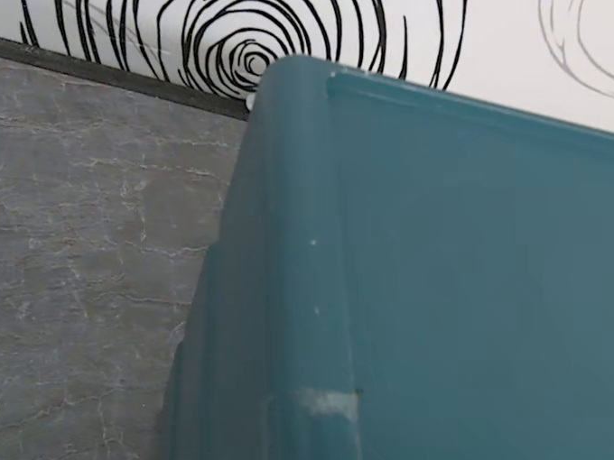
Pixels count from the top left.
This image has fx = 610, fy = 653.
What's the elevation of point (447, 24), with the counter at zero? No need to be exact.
8 cm
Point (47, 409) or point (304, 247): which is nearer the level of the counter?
Point (47, 409)
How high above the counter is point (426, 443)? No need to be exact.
22 cm
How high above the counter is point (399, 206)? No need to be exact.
22 cm
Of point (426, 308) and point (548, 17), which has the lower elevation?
Point (548, 17)
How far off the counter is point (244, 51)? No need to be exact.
2 cm
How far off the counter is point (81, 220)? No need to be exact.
0 cm
